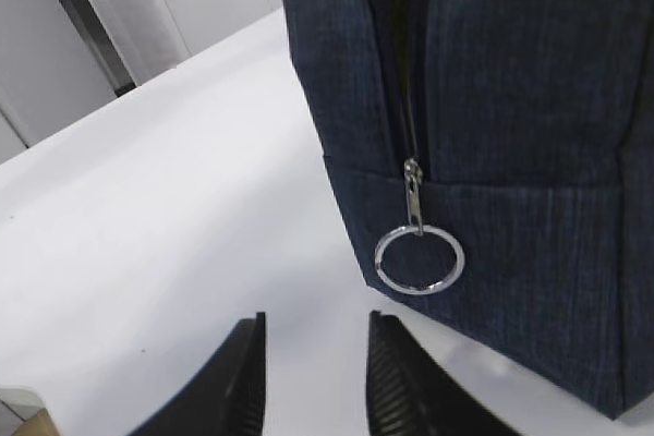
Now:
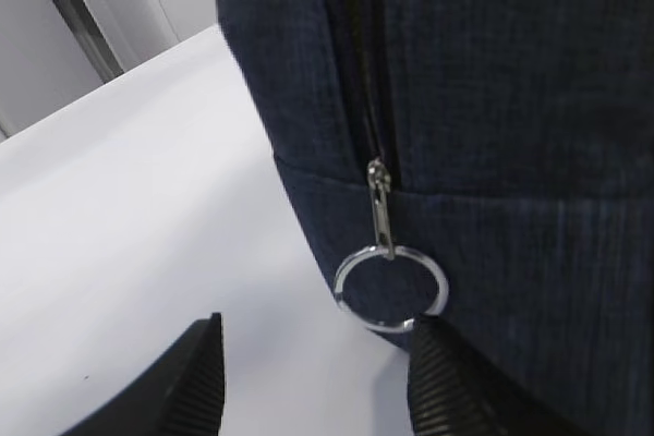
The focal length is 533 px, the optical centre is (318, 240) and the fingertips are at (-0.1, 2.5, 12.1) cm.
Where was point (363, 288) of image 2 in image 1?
[398, 259]
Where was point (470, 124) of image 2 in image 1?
[484, 133]
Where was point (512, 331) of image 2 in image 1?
[513, 290]
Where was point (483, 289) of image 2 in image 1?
[491, 258]
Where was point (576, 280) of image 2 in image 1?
[561, 248]
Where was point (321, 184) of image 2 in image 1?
[364, 179]
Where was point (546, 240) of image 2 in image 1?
[539, 219]
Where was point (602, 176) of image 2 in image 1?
[579, 170]
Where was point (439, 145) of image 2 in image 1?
[461, 148]
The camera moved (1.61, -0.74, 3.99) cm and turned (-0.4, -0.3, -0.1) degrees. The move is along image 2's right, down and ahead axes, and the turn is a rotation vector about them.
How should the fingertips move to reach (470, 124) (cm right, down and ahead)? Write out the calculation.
In image 1: (484, 133)
Lens distortion: small
With the camera's turn undone = (484, 133) rotated by (0.4, 0.3, 0.1) degrees = (487, 129)
Parallax in x = 487 − 470 = 17 px
Pixels from centre = 487 − 318 = 169 px
Depth = (focal length × move right − pixels from centre × move ahead) ÷ parallax = (533 × 1.61 − 169 × 3.99) ÷ 17 = (858.13 − 674.31) ÷ 17 = 183.82 ÷ 17 = 10.8 cm
Right of the camera = (x − centre x) × depth ÷ focal length = (470 − 318) × 10.8 ÷ 533 = 3.1 cm
Down from the camera = (y − centre y) × depth ÷ focal length = (124 − 240) × 10.8 ÷ 533 = -2.4 cm
From the fingertips = (right, down, depth) − fingertips = (3.1, -2.4, 10.8) − (-0.1, 2.5, 12.1) = (3.2, -4.9, -1.3) cm
Between the fingers? no
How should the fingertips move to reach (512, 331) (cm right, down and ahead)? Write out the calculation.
In image 1: (513, 290)
Lens distortion: small
With the camera's turn undone = (513, 290) rotated by (0.4, 0.3, 0.1) degrees = (516, 287)
Parallax in y = 287 − 331 = -44 px
Pixels from centre = 287 − 240 = 47 px
Depth = (focal length × move down − pixels from centre × move ahead) ÷ parallax = (533 × (-0.74) − 47 × 3.99) ÷ (-44) = (-394.42 − 187.53) ÷ (-44) = -581.95 ÷ (-44) = 13.2 cm
Right of the camera = (x − centre x) × depth ÷ focal length = (512 − 318) × 13.2 ÷ 533 = 4.8 cm
Down from the camera = (y − centre y) × depth ÷ focal length = (331 − 240) × 13.2 ÷ 533 = 2.3 cm
From the fingertips = (right, down, depth) − fingertips = (4.8, 2.3, 13.2) − (-0.1, 2.5, 12.1) = (4.9, -0.2, 1.1) cm
Between the fingers? maybe
